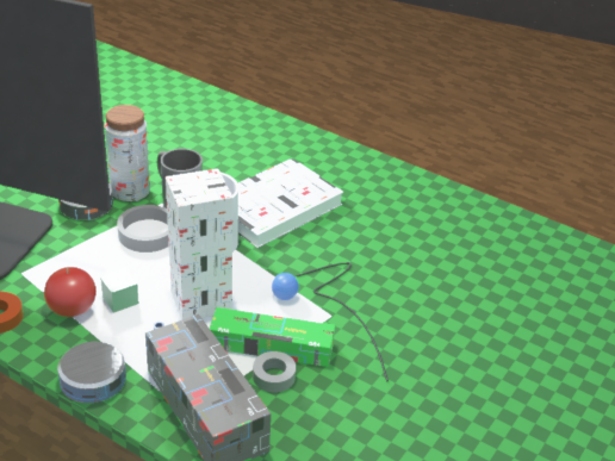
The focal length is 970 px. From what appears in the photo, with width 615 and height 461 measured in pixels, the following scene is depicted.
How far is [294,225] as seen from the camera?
1559mm

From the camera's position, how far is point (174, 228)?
1.303 metres

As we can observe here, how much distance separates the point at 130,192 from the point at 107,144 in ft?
0.288

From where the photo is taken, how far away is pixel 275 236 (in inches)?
60.55

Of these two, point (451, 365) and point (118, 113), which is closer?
point (451, 365)

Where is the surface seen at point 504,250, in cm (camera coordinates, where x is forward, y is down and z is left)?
(154.5, 3.2, -31.5)

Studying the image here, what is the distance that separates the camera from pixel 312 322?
133.4cm

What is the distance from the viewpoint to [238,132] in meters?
1.780

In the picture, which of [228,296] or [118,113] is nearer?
[228,296]

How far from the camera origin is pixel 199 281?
1.339 meters

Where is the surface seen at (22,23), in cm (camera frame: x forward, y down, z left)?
(123.2, -26.2, 36.0)

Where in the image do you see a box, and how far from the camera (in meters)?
[207, 393], 1.174 meters

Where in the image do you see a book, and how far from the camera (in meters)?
[283,201], 1.572 meters

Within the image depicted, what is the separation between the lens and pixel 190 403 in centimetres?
116.4

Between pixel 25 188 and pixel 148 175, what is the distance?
23.9cm

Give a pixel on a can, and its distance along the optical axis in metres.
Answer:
(92, 372), 1.242 metres

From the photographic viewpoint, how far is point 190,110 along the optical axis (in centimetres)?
183.4

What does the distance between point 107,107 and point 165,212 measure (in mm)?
380

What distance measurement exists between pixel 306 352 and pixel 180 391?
0.199 m
